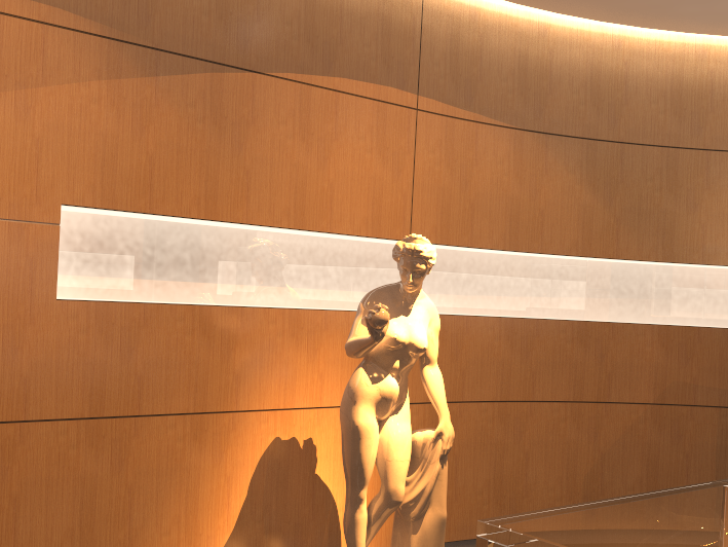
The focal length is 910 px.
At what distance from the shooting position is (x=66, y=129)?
3.98m

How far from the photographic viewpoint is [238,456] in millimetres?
4499

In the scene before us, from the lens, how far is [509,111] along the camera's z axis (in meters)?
5.52

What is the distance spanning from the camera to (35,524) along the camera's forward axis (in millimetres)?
3911

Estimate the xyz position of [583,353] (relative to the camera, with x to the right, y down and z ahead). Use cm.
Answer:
(139, 50, 570)

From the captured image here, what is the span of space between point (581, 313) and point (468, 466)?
1.21m

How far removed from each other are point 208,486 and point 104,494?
52cm

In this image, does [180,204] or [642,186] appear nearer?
[180,204]

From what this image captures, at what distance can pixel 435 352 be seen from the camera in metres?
4.41

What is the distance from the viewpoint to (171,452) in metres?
4.29

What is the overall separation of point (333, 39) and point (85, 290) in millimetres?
1836

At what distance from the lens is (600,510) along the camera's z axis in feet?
4.54

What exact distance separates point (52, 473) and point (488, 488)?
2.61 m

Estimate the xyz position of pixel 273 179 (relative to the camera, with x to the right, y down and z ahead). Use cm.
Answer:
(-45, -47, 460)

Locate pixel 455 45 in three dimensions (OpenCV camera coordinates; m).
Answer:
(0.53, -1.32, 5.32)

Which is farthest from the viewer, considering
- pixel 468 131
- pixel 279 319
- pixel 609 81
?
pixel 609 81

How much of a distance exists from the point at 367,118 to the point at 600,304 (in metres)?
1.97

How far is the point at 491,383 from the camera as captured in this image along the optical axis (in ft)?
17.9

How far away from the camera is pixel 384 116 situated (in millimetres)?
5024

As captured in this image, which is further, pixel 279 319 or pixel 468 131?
pixel 468 131

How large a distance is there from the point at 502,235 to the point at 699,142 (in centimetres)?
151

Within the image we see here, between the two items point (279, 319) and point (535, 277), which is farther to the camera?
point (535, 277)

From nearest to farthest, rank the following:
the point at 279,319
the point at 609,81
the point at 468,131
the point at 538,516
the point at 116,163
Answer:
the point at 538,516 < the point at 116,163 < the point at 279,319 < the point at 468,131 < the point at 609,81
